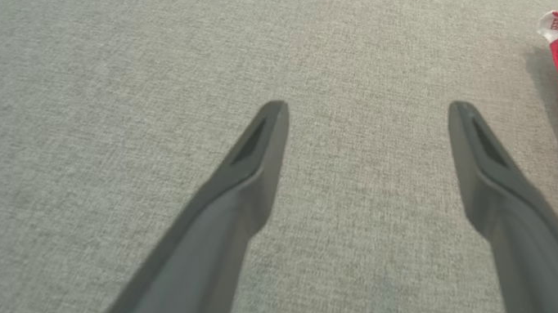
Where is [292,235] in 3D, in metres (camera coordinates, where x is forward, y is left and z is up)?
(0.165, -0.006, -0.030)

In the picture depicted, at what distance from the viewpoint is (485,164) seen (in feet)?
0.253

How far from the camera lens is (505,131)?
19.3 cm

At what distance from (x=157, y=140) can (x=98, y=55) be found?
0.239 feet

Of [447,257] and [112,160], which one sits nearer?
[447,257]

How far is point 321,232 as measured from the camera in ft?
0.541

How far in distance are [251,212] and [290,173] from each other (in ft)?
0.315

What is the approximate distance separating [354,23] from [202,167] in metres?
0.139

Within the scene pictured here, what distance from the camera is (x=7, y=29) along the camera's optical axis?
24.4 cm

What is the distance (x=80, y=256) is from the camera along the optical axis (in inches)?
6.46

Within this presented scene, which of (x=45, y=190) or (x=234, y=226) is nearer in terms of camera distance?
(x=234, y=226)

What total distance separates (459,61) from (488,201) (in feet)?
0.591

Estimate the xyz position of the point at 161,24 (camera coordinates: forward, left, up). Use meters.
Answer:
(0.244, 0.069, 0.079)

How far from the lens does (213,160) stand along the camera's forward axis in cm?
18.5

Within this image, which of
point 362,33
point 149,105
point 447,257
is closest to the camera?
point 447,257

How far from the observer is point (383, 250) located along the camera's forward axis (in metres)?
0.160

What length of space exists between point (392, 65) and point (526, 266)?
17.6 centimetres

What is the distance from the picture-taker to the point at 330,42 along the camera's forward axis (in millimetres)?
235

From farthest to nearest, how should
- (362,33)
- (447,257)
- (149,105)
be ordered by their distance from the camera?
(362,33) → (149,105) → (447,257)

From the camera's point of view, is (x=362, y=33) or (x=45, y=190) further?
(x=362, y=33)

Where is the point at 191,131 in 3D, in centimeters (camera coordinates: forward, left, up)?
(19.4, 3.9, 1.2)

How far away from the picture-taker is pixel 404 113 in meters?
0.200
